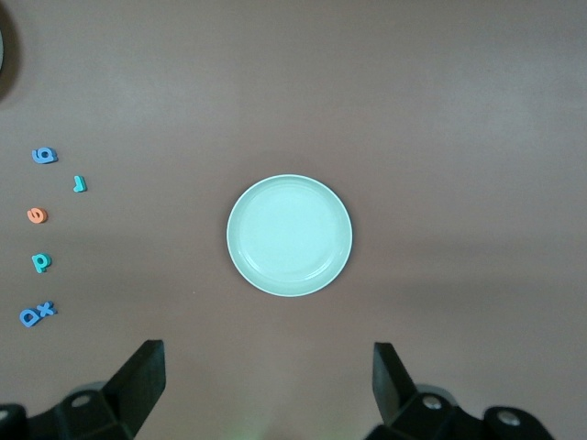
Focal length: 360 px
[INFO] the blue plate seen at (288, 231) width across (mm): 198
